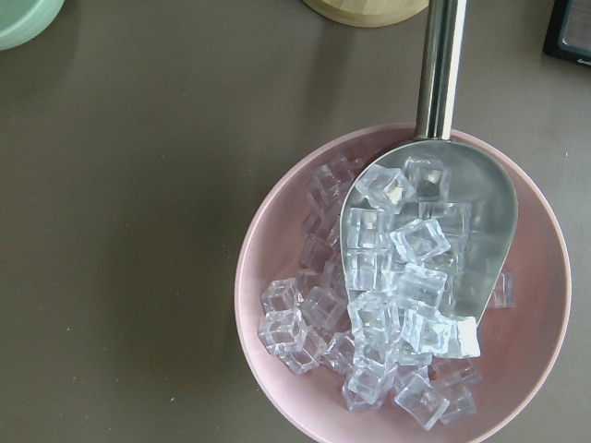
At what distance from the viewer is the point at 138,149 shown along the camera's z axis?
331 mm

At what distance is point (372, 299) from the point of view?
256 mm

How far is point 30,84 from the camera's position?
0.324 metres

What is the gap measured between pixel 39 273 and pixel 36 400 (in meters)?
0.100

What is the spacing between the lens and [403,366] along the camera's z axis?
0.887 feet

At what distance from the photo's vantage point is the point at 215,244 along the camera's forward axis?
338 mm

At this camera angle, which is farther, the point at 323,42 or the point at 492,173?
the point at 323,42

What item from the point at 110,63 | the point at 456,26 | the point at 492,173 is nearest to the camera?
the point at 456,26

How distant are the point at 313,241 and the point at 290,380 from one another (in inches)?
3.91

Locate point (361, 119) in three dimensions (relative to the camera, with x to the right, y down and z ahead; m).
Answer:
(0.052, -0.081, 0.342)

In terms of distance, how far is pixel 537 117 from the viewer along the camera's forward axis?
351 millimetres

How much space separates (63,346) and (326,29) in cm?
32.4

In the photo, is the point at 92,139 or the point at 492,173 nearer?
the point at 492,173

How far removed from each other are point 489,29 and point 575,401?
0.321 metres

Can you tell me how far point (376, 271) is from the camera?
252 millimetres

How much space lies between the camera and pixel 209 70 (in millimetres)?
333

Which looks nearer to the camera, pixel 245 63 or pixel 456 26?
pixel 456 26

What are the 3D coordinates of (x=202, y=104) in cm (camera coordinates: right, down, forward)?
(-7.3, -9.0, 33.3)

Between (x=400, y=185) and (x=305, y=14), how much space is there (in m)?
0.176

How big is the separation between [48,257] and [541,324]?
1.162 ft

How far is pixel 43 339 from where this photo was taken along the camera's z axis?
13.06 inches

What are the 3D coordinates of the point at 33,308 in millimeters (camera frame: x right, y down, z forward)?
(-204, 69, 330)

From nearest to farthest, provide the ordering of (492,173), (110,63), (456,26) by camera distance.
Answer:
(456,26)
(492,173)
(110,63)
